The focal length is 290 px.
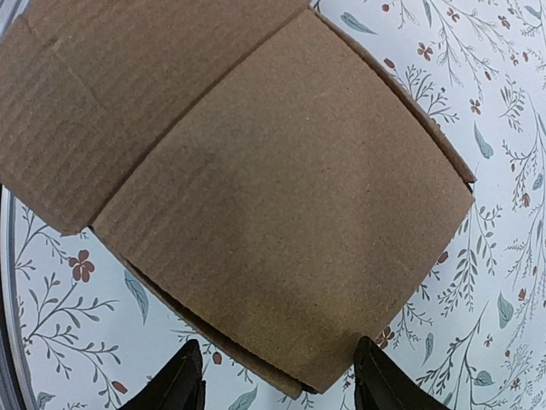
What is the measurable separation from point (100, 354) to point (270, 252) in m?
0.142

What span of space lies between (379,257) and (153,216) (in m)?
0.072

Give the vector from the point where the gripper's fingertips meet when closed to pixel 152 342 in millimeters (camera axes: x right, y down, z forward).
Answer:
(-71, 27, 50)

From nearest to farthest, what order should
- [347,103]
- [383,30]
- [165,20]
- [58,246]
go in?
[165,20]
[347,103]
[58,246]
[383,30]

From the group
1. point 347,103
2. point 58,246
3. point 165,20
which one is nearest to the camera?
point 165,20

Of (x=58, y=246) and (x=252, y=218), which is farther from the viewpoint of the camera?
(x=58, y=246)

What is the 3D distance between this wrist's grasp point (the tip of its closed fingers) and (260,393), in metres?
0.083

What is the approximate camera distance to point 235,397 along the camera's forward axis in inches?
5.78

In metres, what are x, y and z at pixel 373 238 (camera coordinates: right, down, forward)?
(0.033, 0.012, 0.092)

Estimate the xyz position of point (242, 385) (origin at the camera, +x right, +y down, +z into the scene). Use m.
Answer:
(-0.019, 0.107, 0.148)

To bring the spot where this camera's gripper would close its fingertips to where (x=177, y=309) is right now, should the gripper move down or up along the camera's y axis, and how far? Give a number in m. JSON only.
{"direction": "up", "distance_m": 0.020}

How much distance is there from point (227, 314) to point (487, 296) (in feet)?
0.634

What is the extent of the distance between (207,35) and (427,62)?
0.164m

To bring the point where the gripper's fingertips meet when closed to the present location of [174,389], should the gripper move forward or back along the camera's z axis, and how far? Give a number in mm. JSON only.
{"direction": "back", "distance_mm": 28}

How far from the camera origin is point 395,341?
0.158 metres

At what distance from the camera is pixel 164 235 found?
78mm

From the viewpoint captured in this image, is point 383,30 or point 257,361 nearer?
point 257,361

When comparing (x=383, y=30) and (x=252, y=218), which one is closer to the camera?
(x=252, y=218)

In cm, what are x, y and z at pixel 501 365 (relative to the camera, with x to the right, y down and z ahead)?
(19.3, 13.8, 16.8)

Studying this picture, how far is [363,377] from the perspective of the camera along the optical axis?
80 millimetres

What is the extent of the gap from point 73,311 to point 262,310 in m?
0.133

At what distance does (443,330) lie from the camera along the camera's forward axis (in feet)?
0.531

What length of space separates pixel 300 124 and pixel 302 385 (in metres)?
0.092

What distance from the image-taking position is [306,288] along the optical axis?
0.288ft

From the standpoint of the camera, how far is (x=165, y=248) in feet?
0.258

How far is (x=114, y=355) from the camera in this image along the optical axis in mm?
140

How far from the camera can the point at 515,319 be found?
0.558ft
